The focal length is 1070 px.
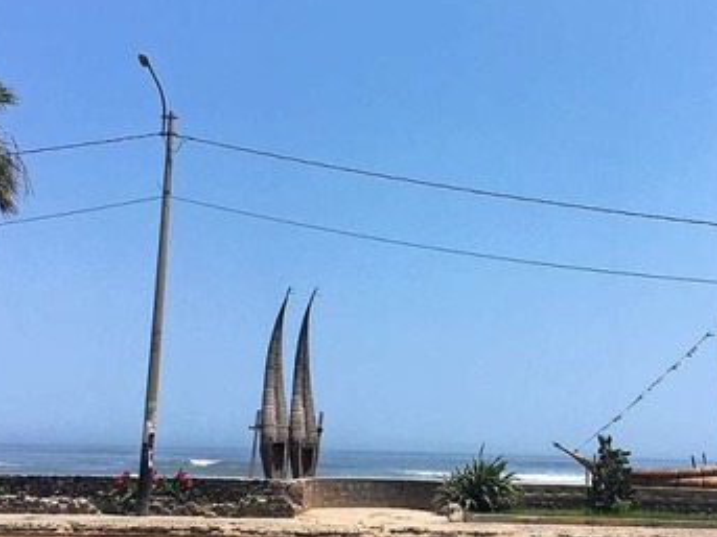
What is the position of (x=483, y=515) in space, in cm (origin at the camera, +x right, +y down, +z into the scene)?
(243, 474, 2072)

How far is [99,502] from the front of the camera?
71.1 ft

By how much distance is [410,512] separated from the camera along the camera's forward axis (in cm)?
2316

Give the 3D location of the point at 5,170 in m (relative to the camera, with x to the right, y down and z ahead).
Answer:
(-7.64, -2.15, 23.89)

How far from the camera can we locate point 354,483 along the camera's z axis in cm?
2519

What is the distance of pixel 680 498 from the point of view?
2278 cm

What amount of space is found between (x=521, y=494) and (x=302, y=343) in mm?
6598

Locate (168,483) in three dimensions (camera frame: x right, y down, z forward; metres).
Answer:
(-3.82, 4.36, 22.33)

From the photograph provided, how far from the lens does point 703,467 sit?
27.0 m

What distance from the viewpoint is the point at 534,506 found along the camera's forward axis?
22963mm

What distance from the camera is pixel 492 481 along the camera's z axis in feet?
73.9

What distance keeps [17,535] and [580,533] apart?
30.3ft

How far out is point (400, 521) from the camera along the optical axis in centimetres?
2025

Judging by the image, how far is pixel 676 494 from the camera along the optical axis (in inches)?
900

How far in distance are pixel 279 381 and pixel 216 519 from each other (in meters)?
5.33

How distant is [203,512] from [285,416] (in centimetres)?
401

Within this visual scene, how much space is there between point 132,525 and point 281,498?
12.0 feet
